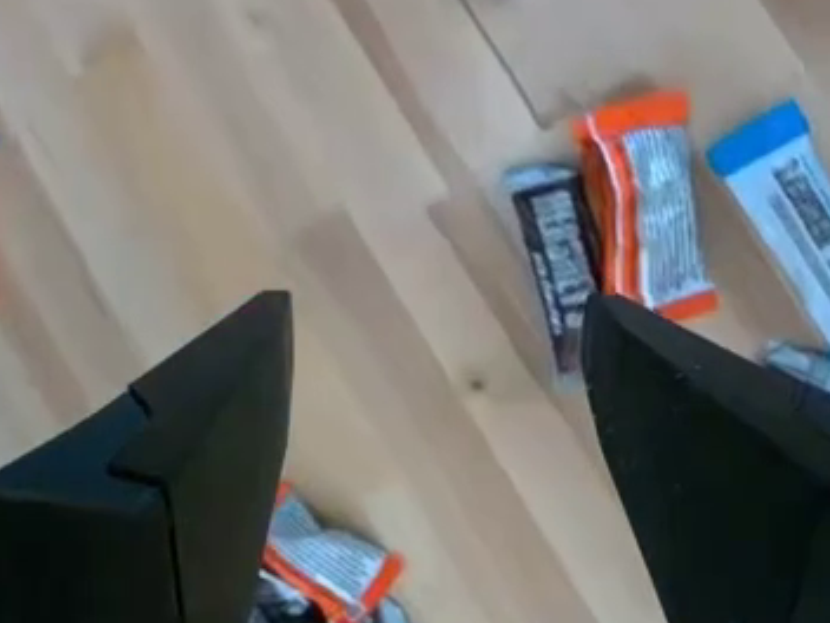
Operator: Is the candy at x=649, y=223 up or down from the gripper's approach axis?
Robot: Down
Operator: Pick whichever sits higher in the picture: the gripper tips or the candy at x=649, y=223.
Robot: The candy at x=649, y=223
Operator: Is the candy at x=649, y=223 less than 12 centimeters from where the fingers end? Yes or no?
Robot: No
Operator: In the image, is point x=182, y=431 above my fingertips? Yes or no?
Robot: No
